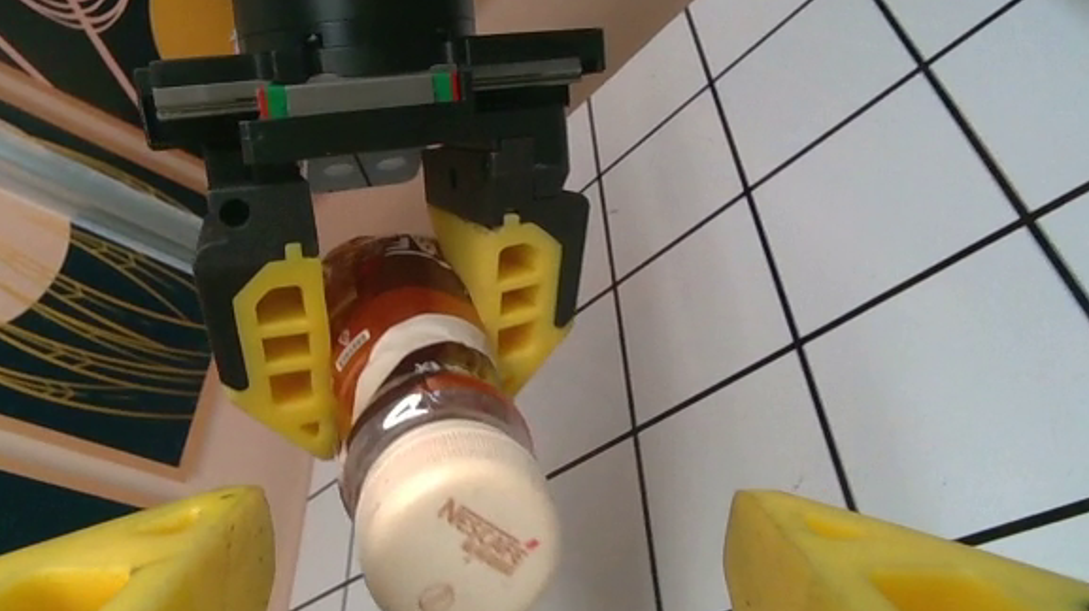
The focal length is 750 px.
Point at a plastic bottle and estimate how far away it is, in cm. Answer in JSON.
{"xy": [442, 481], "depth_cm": 11.4}
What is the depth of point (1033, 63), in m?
0.30
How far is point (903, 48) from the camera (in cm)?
35.6
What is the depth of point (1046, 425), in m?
0.24
